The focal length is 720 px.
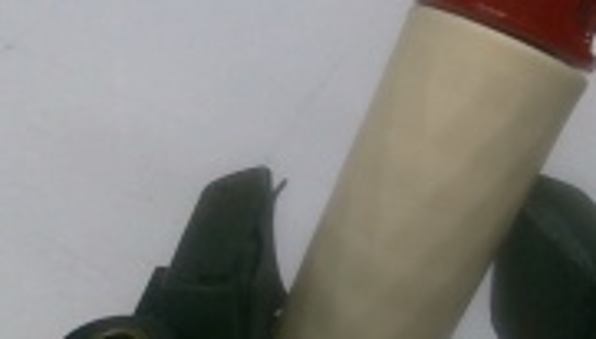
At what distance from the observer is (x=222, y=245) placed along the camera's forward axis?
0.08m

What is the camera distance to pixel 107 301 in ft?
0.74

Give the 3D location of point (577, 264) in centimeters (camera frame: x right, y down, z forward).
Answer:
(3.0, 1.0, 7.6)

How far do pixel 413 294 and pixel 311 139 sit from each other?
0.18m

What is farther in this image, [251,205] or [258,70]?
[258,70]

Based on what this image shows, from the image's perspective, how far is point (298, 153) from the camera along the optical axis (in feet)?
0.85

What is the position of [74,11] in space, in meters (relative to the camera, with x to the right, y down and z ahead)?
(-0.094, -0.066, 0.308)

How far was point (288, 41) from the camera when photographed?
0.30 m

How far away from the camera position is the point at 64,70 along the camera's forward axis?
28.6 cm

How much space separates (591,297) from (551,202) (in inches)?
0.79

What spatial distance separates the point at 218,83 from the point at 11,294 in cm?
10.9

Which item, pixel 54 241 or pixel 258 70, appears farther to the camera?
pixel 258 70

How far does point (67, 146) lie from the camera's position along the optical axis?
0.26 metres

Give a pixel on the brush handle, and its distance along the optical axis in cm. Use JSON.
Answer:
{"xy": [423, 271], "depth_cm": 8.4}

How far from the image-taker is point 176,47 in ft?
0.96

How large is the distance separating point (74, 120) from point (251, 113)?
6.6 cm

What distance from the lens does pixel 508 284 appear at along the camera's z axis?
3.66 inches

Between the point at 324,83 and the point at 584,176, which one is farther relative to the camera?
the point at 324,83
